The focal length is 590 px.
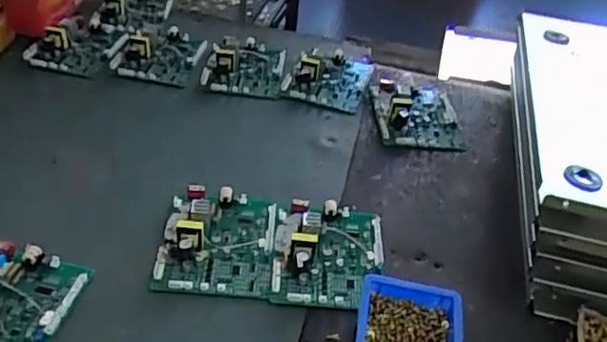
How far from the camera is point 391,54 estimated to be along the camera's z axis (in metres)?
2.091

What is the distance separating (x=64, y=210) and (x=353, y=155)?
42.1cm

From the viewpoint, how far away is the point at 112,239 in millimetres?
869

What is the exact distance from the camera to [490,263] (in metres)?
0.696

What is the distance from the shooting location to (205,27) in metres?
0.977

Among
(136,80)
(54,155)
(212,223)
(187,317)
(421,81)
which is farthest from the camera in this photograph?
(421,81)

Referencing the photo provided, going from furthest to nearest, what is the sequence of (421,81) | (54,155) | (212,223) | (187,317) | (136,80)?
(421,81) > (136,80) > (54,155) > (212,223) > (187,317)

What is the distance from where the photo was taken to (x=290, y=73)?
3.005 feet

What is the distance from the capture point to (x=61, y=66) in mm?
906

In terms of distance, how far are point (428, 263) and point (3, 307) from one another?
1.499 ft

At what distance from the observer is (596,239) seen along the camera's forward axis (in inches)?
23.68

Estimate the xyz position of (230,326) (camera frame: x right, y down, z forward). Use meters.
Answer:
(-0.073, 0.154, 0.583)

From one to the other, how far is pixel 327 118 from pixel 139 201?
0.950 ft

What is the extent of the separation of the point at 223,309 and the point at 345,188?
235mm

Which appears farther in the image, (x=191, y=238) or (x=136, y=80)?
(x=136, y=80)

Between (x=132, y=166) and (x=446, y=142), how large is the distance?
0.457 metres

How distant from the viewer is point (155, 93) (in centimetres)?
89.1

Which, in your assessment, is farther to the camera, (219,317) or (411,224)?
(411,224)

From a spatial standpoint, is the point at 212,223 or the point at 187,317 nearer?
the point at 187,317

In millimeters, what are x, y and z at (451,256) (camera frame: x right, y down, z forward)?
(177, 102, 700)

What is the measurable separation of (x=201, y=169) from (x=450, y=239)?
1.248 ft

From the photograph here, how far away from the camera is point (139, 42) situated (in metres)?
0.888

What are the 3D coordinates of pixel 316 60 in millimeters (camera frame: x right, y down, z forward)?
(20, -175, 930)
